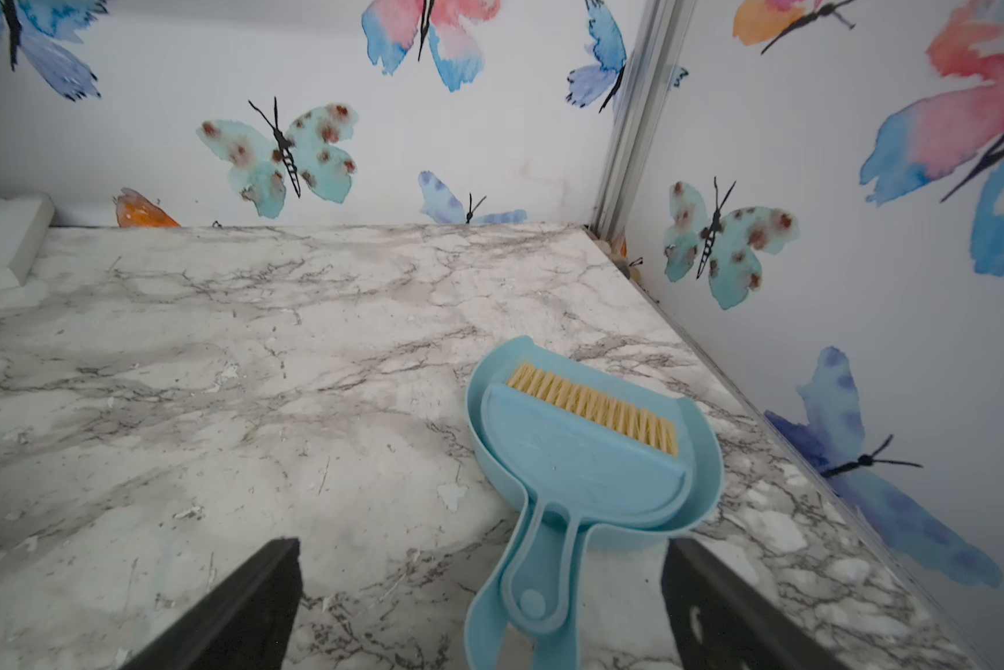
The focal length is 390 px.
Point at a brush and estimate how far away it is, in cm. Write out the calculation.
Location: (591, 407)
Edges: (515, 372), (675, 439)
Span in the image = √((675 − 515)² + (439 − 372)²) = 173 px
Actual span ≈ 10.1 cm
Depth = focal length × actual span ÷ span in the image = 390 × 10.1 ÷ 173 = 22.8 cm
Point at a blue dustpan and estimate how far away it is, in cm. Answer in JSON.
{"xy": [700, 478], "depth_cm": 20.3}
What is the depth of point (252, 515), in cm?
18.4
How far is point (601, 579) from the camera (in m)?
0.177
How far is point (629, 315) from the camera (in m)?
0.338
